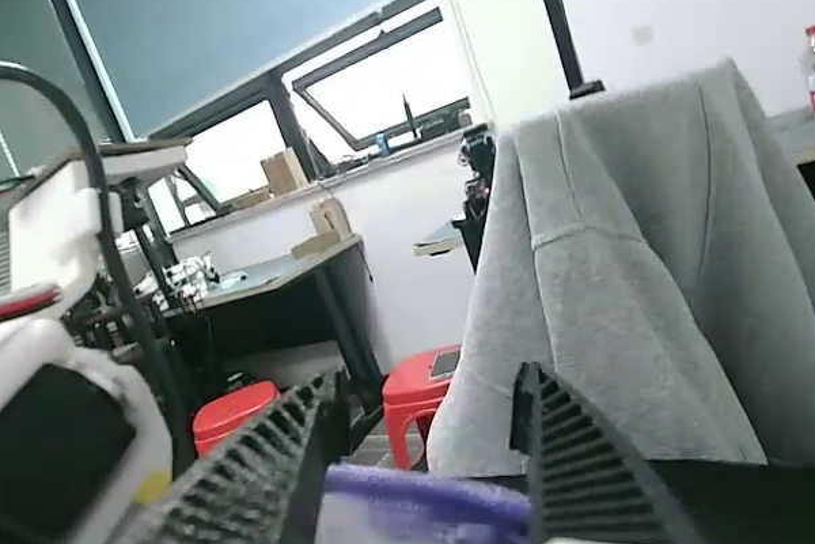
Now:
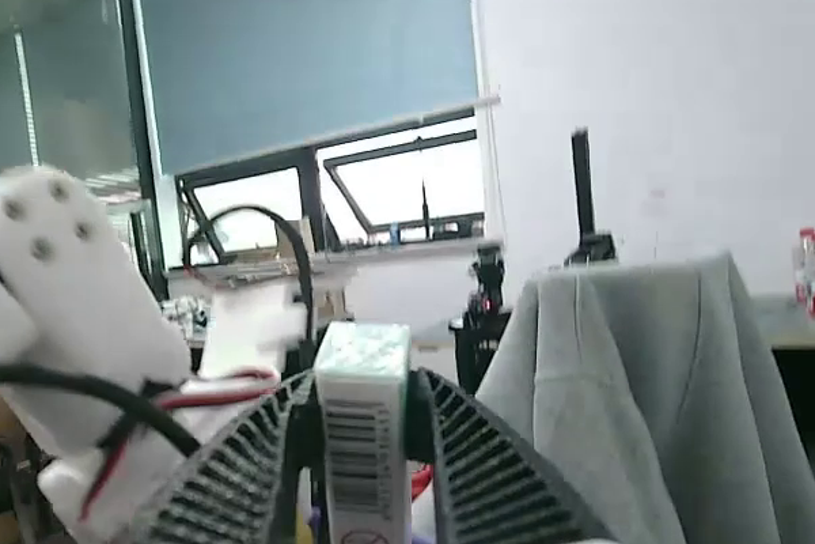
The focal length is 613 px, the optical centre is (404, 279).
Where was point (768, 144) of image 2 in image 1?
out of view
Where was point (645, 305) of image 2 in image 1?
[643, 133]
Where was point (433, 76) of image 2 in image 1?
out of view
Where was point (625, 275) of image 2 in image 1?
[614, 103]
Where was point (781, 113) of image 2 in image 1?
out of view
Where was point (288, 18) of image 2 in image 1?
out of view
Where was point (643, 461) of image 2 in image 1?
[668, 308]
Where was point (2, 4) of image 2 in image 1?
out of view
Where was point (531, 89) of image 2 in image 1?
out of view
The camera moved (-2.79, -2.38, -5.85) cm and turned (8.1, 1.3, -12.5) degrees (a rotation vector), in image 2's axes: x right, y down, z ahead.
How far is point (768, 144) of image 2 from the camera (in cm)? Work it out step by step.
In image 1: out of view, so can't triangulate
Estimated depth ~ 179.8 cm
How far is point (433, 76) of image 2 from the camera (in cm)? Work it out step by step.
In image 1: out of view, so can't triangulate
Estimated depth ~ 223.2 cm
